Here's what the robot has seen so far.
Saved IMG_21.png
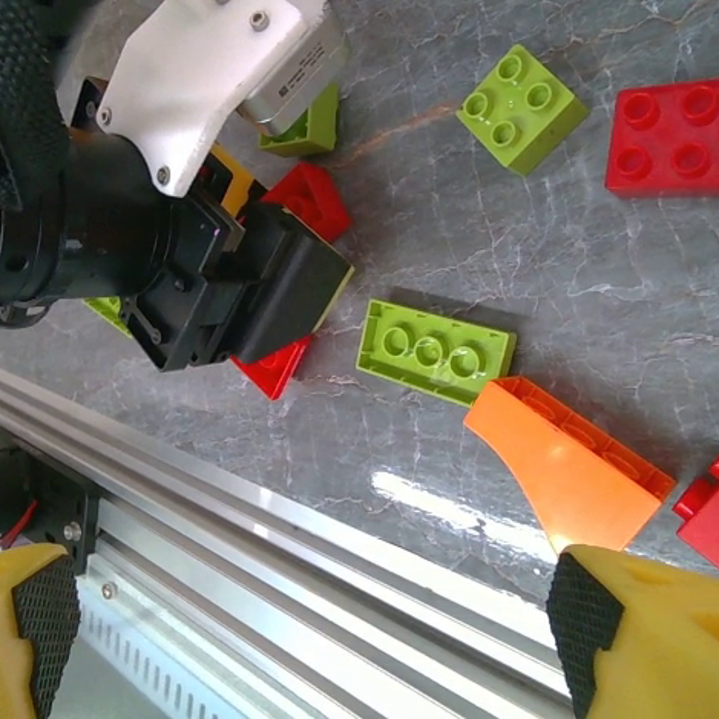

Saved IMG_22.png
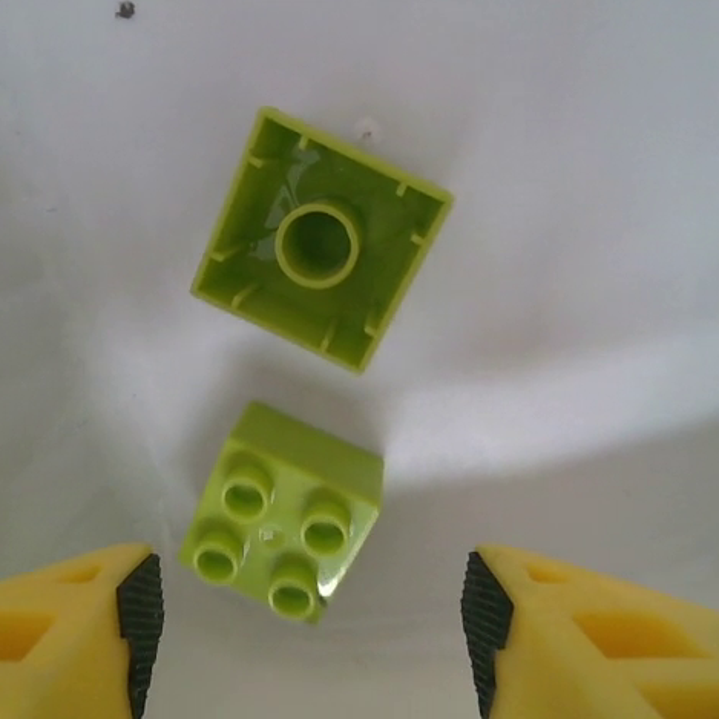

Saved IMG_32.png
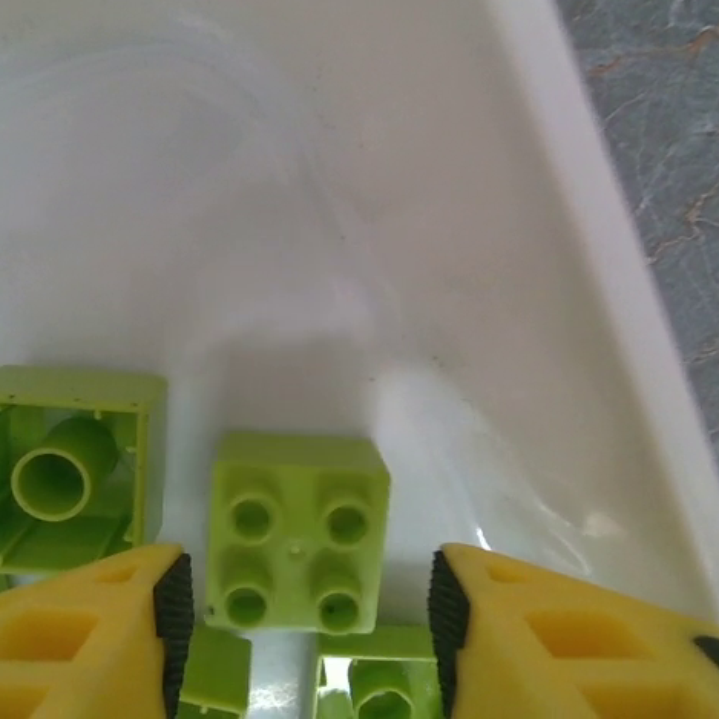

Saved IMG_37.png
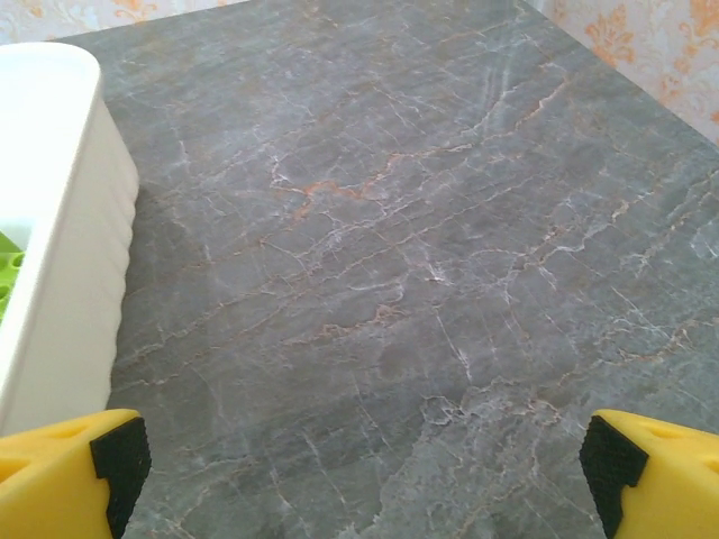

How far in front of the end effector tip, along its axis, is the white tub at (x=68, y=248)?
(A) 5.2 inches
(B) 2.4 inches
B
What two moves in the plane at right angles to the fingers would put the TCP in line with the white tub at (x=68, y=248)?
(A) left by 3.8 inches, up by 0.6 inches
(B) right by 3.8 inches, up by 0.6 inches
A
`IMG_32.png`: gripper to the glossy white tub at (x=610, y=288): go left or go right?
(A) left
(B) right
B
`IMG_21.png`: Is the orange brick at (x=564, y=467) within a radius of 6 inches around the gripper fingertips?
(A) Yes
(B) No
A
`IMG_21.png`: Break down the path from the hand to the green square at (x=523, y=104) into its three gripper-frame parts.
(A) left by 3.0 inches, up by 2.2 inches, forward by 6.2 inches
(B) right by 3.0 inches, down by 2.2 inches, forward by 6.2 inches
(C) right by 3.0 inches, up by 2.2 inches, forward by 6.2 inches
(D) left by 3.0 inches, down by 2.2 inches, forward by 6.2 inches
C
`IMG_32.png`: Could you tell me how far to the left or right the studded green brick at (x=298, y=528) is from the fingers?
Left by 0.1 inches
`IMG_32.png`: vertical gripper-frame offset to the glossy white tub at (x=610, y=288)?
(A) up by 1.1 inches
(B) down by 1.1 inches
A
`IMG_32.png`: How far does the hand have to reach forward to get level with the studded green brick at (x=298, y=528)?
0.5 inches
